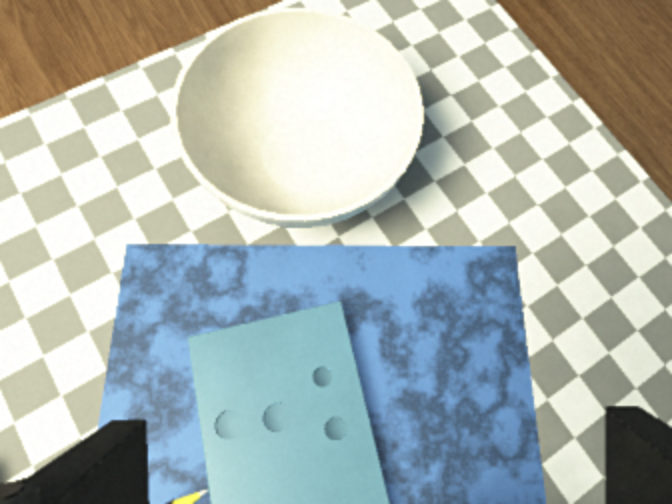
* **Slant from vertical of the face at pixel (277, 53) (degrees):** 26
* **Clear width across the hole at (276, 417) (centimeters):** 1.5
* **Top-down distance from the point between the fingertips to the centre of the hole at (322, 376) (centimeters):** 4.3
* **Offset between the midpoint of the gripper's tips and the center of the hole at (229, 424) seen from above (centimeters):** 6.8
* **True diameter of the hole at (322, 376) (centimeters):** 1.1
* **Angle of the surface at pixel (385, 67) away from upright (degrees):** 14
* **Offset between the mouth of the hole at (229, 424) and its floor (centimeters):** 0.3
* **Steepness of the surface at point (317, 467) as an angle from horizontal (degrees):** 0
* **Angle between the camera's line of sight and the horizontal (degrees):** 71
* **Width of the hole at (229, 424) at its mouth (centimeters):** 1.5
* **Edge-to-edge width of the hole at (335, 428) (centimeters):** 1.3
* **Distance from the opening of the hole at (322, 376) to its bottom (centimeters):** 0.6
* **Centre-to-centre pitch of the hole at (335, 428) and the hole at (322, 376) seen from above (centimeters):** 2.9
